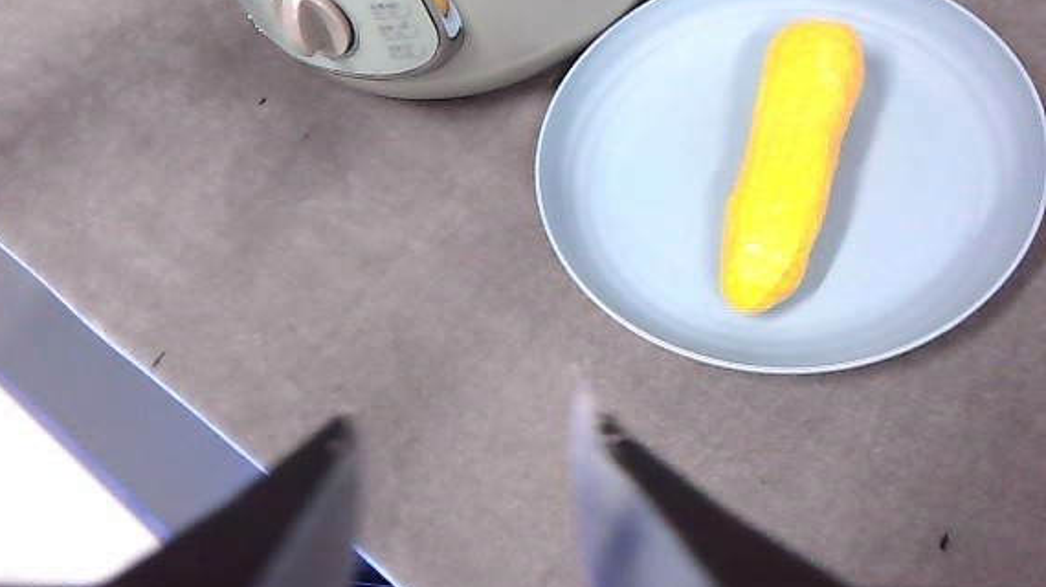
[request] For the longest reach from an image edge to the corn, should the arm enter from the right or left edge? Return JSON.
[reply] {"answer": "left"}
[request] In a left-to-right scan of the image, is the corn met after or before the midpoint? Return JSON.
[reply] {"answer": "after"}
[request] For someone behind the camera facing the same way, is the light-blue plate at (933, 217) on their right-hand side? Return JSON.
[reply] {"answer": "yes"}
